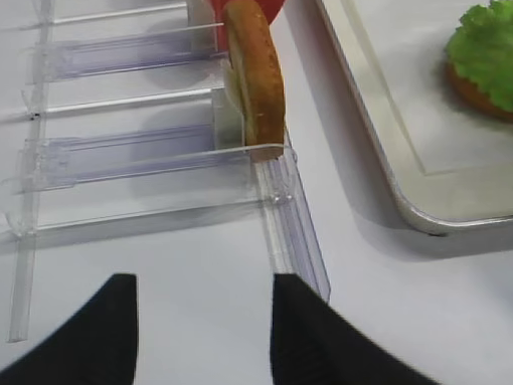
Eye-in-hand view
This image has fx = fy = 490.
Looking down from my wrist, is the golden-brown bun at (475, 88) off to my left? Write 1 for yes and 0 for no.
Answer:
0
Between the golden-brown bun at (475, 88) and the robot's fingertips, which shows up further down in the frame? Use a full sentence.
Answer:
The robot's fingertips are further down in the frame.
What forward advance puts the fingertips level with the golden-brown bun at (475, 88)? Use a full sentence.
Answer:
The forward offset of the golden-brown bun at (475, 88) from the gripper's fingertips along the gripper's axis is 21.1 cm.
